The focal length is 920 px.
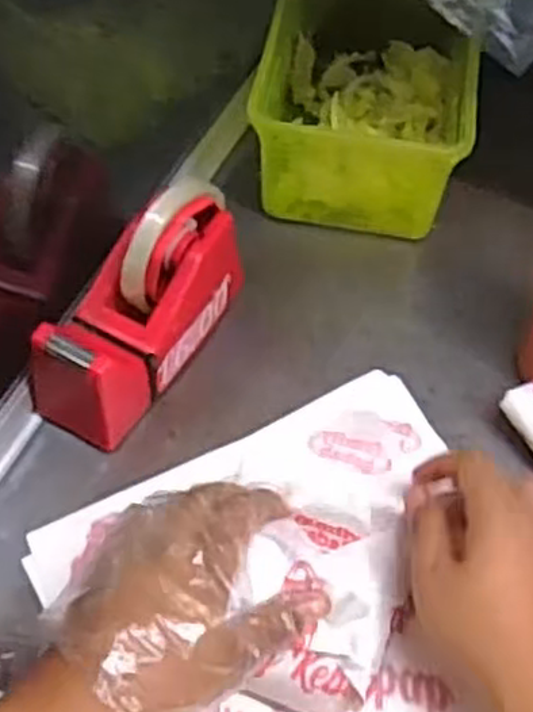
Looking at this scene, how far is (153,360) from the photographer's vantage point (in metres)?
0.564

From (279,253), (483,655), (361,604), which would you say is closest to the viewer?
(483,655)

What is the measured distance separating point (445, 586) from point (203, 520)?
130 millimetres

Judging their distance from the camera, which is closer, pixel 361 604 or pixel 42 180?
pixel 361 604

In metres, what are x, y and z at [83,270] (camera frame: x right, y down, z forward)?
(-0.118, -0.056, 0.602)

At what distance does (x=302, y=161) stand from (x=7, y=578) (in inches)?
13.48

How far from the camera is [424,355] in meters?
0.624

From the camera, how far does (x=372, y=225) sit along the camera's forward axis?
2.233 feet

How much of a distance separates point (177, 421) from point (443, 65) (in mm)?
369

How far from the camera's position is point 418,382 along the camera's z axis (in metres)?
0.614

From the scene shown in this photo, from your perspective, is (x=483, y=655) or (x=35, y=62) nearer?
(x=483, y=655)

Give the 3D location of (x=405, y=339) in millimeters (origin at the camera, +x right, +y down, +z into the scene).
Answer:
(96, -12, 631)

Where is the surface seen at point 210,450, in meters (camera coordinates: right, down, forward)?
(-0.035, 0.059, 0.576)

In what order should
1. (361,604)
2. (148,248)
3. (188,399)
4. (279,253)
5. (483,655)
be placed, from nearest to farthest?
(483,655)
(361,604)
(148,248)
(188,399)
(279,253)

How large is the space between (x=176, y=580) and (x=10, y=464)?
0.587ft

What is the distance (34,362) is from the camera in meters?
0.552

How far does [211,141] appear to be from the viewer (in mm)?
700

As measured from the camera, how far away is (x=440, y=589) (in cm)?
45.3

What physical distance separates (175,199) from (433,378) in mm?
209

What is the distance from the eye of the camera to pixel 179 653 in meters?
0.428

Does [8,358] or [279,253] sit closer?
[8,358]

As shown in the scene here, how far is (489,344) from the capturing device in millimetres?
620

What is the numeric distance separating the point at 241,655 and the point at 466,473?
149mm
